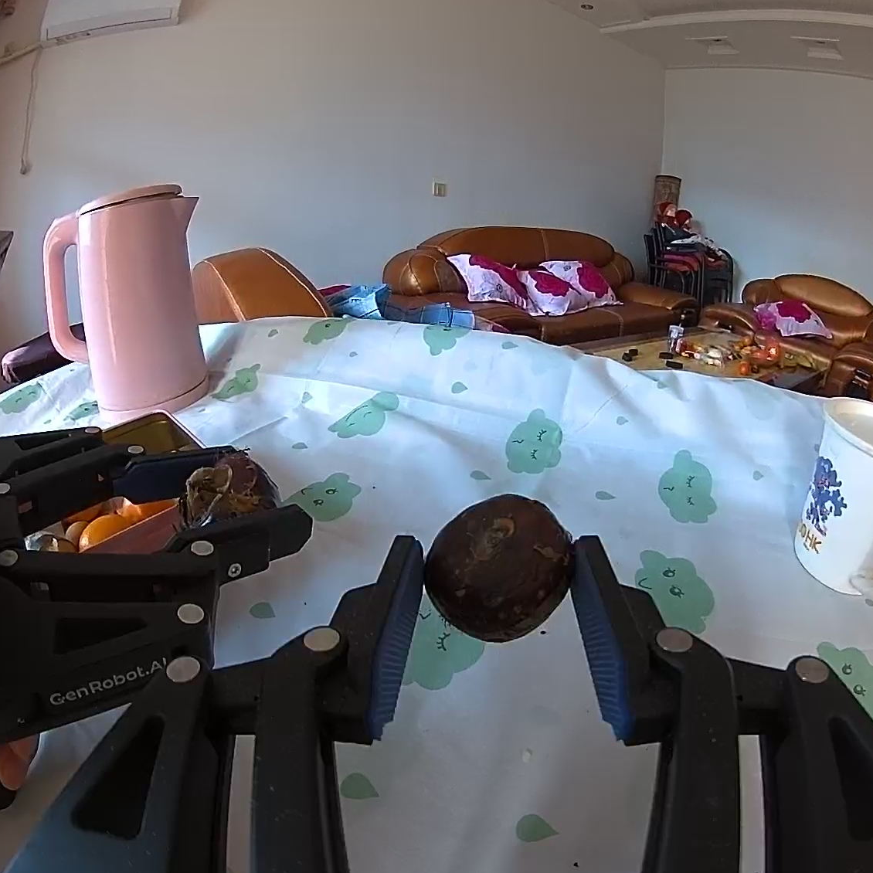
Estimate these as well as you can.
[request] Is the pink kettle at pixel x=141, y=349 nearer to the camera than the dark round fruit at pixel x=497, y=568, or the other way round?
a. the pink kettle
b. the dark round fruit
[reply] b. the dark round fruit
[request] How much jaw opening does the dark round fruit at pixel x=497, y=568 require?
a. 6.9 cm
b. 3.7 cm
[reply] b. 3.7 cm
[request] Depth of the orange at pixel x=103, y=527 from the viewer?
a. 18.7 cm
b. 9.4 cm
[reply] a. 18.7 cm
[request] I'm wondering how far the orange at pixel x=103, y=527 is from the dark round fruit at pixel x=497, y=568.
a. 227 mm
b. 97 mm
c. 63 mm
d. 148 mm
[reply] a. 227 mm
